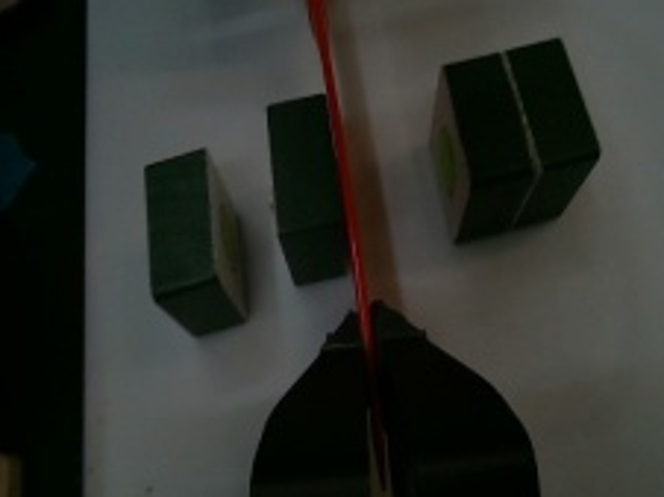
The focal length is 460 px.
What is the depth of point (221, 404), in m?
0.164
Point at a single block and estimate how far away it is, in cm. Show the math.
Pixel: (304, 189)
Edge pixels: (275, 194), (339, 185)
Apparent size = √((339 − 275)² + (194 − 185)²) = 65 px
True size ≈ 2.0 cm
Distance from the camera = focal length × true size / apparent size = 460 × 2.0 / 65 = 14.2 cm
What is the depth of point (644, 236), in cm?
17.5
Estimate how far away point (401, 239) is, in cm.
17.7
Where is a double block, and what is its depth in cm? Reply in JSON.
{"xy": [512, 139], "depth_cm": 14.3}
